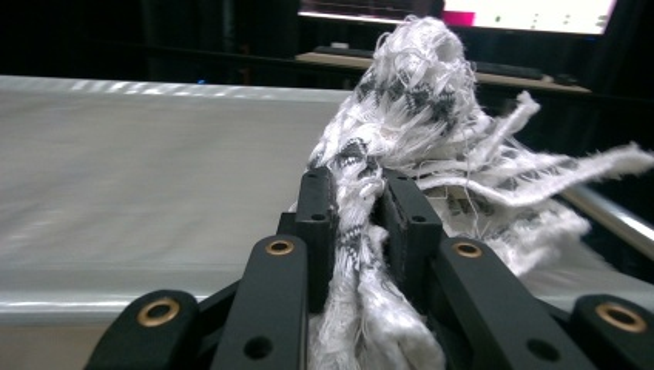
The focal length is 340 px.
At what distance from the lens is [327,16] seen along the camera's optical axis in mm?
1468

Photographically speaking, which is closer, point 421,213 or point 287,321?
point 287,321

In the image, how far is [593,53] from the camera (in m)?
1.112

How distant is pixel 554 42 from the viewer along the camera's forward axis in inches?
49.77

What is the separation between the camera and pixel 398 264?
82 mm

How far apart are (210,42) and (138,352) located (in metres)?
1.932

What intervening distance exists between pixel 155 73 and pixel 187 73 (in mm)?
132

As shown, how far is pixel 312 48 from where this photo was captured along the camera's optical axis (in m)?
1.578

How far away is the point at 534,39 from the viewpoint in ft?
4.284

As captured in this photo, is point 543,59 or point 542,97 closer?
point 542,97

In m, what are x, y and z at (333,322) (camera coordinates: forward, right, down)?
(0.078, 0.002, 0.032)

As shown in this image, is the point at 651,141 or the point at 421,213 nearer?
the point at 421,213

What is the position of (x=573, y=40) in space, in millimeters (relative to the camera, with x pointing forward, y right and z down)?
(1219, 904, -528)

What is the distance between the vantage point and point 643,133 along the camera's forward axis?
3.128ft

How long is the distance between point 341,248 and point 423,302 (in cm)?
2.4

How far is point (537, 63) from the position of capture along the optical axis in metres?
1.327

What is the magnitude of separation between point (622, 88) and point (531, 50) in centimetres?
41.5

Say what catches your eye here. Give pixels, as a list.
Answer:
- rag (409,131)
